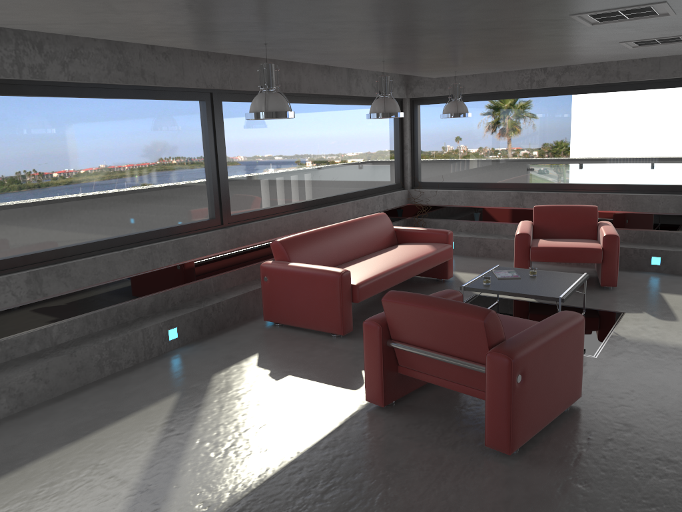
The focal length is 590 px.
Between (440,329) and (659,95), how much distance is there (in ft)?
19.7

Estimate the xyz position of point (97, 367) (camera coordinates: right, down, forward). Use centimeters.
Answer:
(-205, 93, 496)

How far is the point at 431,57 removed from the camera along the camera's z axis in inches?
230

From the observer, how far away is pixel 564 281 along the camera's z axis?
5.86 metres

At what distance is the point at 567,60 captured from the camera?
663 centimetres

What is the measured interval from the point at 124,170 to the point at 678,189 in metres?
6.91

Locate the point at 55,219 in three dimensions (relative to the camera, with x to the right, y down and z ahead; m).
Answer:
(-2.44, -0.31, 5.04)

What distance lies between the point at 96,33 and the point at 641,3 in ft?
11.2

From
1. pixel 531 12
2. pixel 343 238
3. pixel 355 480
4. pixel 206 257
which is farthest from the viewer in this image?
pixel 343 238

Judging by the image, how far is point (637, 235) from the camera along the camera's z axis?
26.6 feet

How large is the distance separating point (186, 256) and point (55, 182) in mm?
1484

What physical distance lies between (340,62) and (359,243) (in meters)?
2.20

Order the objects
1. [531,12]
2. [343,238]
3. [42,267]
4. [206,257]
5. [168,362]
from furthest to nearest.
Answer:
[343,238] > [206,257] > [168,362] > [42,267] > [531,12]

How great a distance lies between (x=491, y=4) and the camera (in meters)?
3.42

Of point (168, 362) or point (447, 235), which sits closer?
point (168, 362)

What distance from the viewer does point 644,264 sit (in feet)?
25.5

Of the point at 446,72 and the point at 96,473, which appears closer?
the point at 96,473

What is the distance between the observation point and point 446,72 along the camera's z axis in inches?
293

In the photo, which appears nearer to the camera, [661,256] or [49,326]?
[49,326]

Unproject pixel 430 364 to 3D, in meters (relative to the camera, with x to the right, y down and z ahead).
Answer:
(0.60, 0.73, 3.98)

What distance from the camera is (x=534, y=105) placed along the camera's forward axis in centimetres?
873

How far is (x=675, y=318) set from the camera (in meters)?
5.90

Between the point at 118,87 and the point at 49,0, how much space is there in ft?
8.39
